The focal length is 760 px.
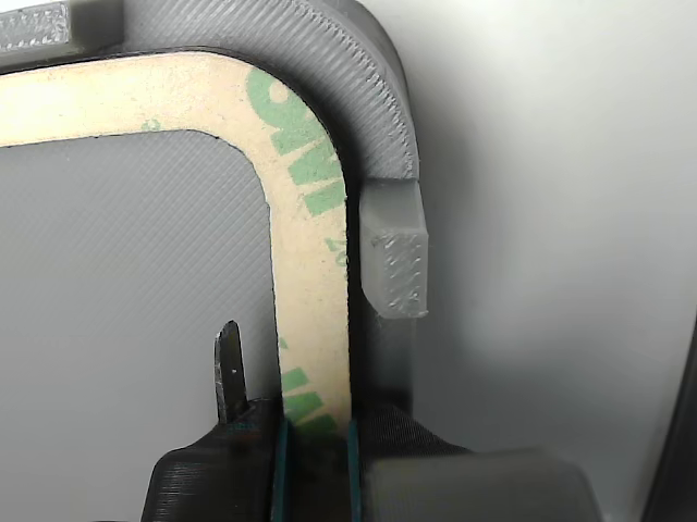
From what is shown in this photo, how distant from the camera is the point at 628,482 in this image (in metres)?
0.21

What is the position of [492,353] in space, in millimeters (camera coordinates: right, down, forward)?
(33, 19, 186)

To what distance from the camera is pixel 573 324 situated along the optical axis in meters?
0.18

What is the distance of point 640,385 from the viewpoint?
0.19 metres

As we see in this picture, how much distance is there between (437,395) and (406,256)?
0.336 ft

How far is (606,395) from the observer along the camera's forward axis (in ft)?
0.63

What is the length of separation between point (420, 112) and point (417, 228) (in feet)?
0.23

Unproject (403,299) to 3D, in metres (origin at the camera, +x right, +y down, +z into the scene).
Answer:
(0.006, 0.003, 0.099)

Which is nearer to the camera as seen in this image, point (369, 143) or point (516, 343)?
point (369, 143)

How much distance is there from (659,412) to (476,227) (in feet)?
0.26

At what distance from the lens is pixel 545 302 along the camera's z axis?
0.18 m

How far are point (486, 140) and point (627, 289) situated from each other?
0.176 ft

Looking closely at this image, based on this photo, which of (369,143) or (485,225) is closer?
(369,143)

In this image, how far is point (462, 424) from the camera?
0.20m

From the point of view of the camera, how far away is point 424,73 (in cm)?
15.6

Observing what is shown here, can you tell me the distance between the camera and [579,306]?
7.08 inches

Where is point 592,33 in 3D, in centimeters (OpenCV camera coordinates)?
(5.1, -5.4, 15.0)

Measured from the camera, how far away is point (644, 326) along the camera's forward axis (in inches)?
7.18

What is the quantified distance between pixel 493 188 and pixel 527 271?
2.3cm

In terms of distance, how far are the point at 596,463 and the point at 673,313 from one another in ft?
0.17

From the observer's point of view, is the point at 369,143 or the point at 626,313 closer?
the point at 369,143
